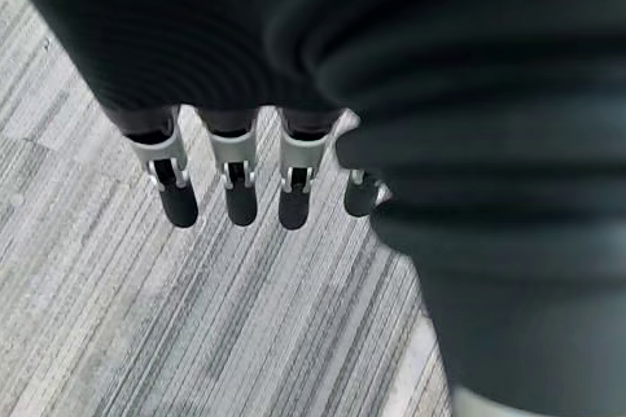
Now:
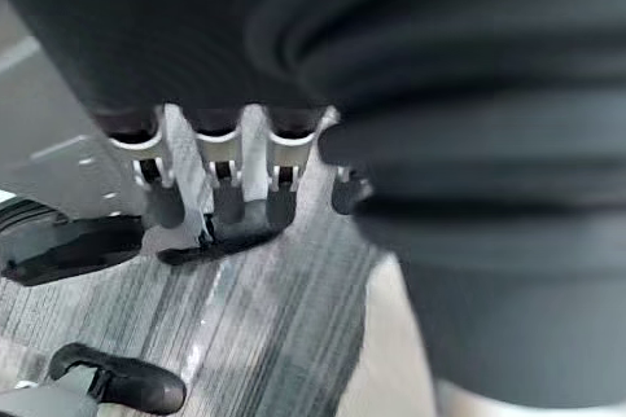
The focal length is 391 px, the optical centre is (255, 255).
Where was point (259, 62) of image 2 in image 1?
on the gripper
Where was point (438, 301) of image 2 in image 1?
on the gripper
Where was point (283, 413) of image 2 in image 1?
out of view
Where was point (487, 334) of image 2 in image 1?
on the gripper
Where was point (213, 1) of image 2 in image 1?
on the gripper
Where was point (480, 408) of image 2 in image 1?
on the gripper
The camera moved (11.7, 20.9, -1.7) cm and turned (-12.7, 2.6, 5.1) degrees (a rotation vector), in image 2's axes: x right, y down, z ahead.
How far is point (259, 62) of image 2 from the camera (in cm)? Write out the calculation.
In image 1: it moves with the camera, so can't triangulate
Estimated depth: about 7.2 cm
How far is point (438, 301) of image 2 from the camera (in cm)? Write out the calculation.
In image 1: it moves with the camera, so can't triangulate
Estimated depth: about 6.5 cm
